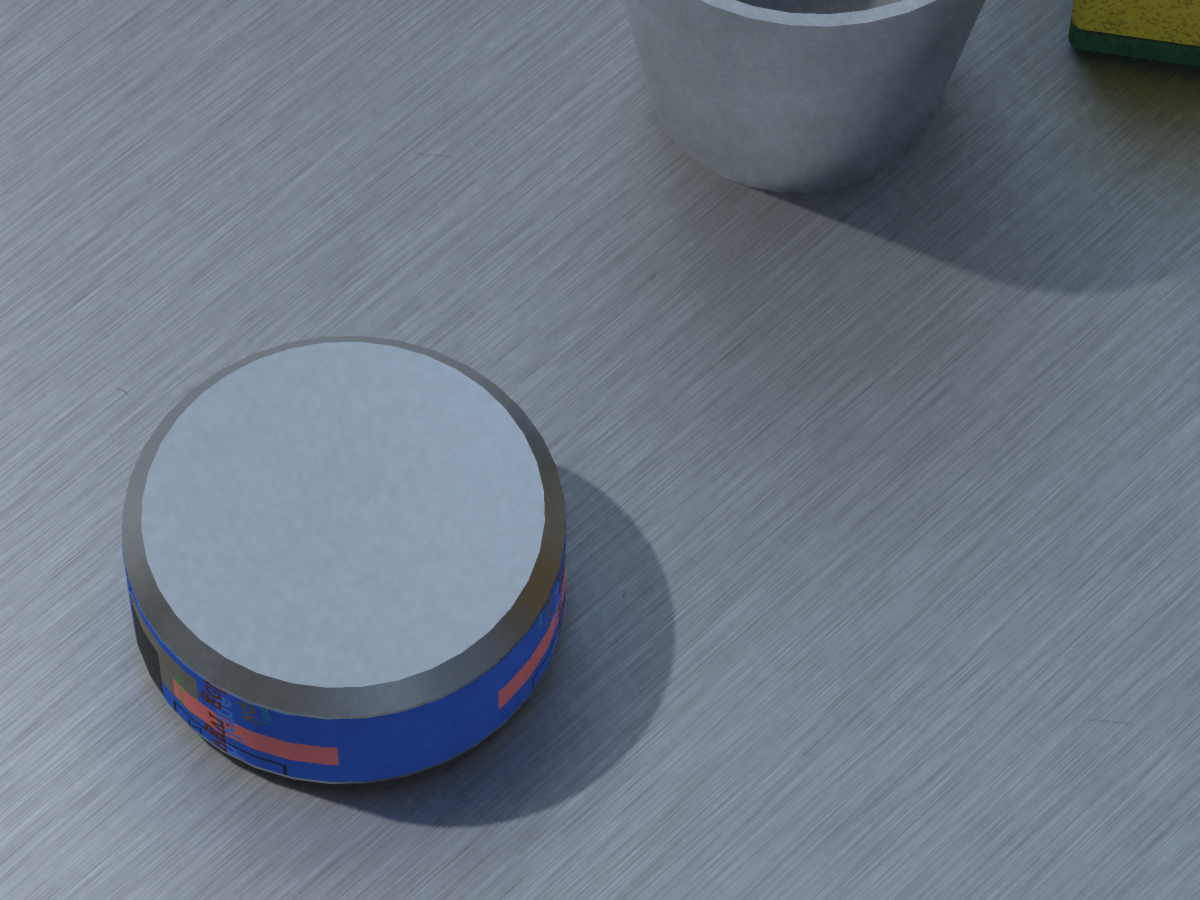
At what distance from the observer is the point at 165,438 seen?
891mm

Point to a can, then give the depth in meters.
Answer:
(345,559), 0.878 meters

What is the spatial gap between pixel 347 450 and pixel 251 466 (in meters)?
0.019

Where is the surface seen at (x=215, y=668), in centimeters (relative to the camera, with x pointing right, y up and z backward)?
(-7.2, -4.1, -86.7)

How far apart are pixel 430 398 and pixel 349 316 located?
0.058m

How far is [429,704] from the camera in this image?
2.847ft

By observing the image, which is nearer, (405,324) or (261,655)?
(261,655)

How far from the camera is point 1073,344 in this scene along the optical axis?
0.947 m

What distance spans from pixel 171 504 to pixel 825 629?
13.1 cm

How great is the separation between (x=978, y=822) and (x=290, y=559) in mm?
141

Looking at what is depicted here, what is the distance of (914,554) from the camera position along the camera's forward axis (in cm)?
92.1

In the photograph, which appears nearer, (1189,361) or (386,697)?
(386,697)

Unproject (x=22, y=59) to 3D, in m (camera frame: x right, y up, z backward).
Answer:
(-0.122, 0.083, -0.982)

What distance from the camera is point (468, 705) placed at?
0.876 metres

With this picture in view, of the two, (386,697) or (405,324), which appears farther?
(405,324)

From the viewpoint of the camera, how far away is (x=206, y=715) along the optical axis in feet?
2.895

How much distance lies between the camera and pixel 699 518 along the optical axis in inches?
36.39

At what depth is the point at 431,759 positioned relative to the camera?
2.908 feet
